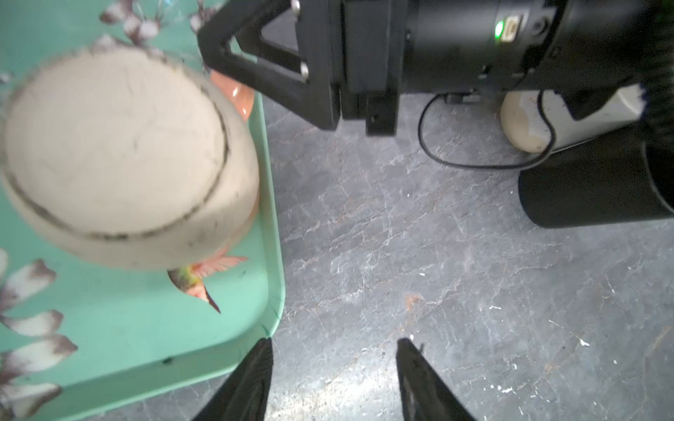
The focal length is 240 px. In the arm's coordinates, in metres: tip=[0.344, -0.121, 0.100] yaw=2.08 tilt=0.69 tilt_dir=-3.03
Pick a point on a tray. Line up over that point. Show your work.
Tray: at (153, 341)
Spot straight below the gripper: (294, 303)
Gap right in the image ≈ -0.093 m
Gap up in the image ≈ -0.017 m
Image right, in the arm's axes = (cos(yaw), sin(yaw)) = (cos(2.08), sin(2.08)) = (-0.487, 0.873)
Image up, in the arm's axes = (-sin(yaw), cos(yaw)) = (-0.873, -0.487)
Move = gap right * image right + gap up * image up = -0.093 * (-0.487, 0.873) + (-0.017) * (-0.873, -0.487) = (0.060, -0.073) m
Goal = tip + move = (0.344, -0.121) + (0.060, -0.073) = (0.404, -0.194) m
Length of the move = sqrt(0.060^2 + (-0.073)^2) = 0.094 m
Already lined up (within 0.02 m)? 0.094 >= 0.02, so no
